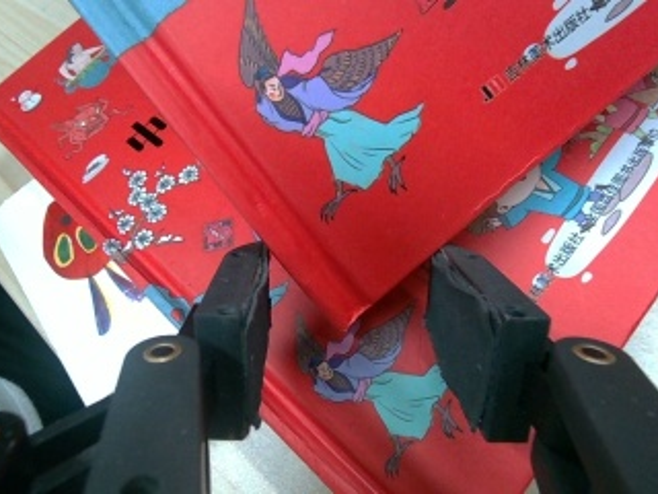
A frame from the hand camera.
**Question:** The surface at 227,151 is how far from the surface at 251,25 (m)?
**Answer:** 0.024 m

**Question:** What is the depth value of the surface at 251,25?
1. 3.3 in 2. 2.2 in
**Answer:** 1

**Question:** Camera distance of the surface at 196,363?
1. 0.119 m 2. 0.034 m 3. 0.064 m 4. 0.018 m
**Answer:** 3

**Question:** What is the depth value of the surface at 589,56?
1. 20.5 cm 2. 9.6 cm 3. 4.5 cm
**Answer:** 2

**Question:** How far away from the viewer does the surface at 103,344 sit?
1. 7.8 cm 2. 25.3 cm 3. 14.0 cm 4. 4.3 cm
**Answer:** 3

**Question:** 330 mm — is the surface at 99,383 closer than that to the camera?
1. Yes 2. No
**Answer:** 1

